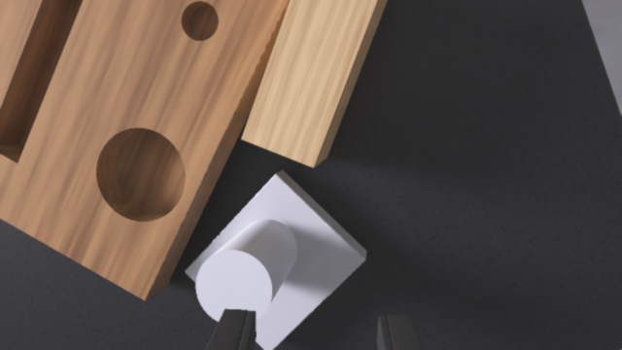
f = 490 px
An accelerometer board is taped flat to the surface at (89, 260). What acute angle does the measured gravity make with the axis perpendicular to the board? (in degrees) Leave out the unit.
0
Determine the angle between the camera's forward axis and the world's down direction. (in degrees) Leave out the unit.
11
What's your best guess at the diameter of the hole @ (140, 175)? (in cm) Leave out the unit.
5.0
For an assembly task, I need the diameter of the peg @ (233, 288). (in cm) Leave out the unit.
3.3
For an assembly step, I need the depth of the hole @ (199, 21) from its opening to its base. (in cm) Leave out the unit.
1.0
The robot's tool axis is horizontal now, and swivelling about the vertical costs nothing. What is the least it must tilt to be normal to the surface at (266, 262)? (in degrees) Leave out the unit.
1
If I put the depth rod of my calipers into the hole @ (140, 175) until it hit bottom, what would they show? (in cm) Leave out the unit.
2.0
